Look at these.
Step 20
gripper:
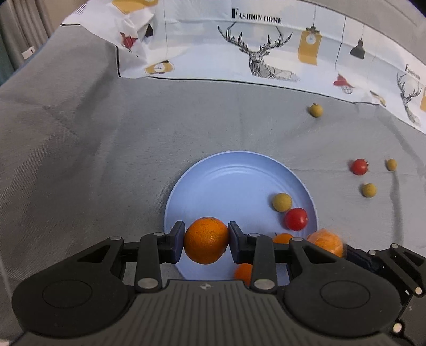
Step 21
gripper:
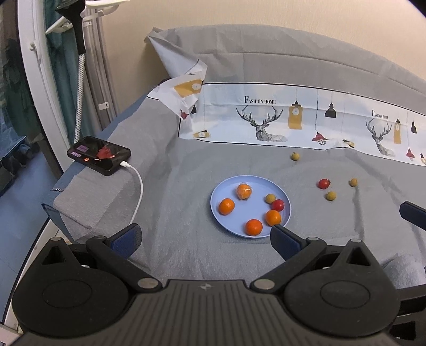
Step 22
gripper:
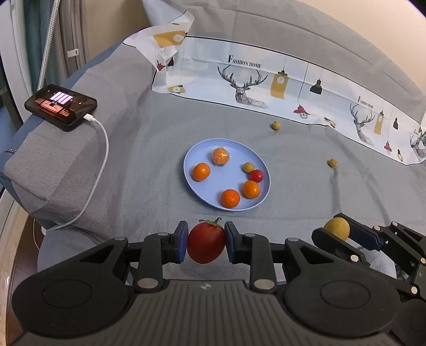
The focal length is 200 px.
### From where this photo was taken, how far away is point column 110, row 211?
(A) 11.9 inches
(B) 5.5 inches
A

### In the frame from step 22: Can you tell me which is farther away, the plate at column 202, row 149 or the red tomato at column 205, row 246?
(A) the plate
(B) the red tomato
A

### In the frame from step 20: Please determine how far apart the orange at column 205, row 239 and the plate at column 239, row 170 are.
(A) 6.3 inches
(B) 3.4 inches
A

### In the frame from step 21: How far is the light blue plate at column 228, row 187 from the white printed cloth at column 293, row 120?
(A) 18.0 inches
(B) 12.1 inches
A

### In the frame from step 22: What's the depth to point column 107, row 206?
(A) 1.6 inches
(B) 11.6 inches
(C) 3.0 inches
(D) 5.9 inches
B

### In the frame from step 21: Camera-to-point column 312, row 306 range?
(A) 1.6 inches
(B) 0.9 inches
A

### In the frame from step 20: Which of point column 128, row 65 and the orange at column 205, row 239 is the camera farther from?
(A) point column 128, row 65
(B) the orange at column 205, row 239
A

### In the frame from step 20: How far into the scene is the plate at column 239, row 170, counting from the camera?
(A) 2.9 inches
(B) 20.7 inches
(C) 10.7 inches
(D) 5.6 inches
C

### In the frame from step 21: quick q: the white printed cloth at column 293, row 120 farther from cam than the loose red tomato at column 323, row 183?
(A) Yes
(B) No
A

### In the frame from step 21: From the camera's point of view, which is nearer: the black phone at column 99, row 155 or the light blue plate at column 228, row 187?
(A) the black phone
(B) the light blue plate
A

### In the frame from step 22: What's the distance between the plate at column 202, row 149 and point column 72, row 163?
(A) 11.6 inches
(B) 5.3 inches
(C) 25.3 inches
A

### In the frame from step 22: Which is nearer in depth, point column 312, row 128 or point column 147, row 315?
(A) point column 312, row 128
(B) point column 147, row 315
B

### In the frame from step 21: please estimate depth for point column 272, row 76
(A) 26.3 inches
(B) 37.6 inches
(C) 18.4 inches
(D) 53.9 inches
A

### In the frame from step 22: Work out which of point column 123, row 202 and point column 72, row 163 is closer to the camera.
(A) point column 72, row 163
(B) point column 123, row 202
A

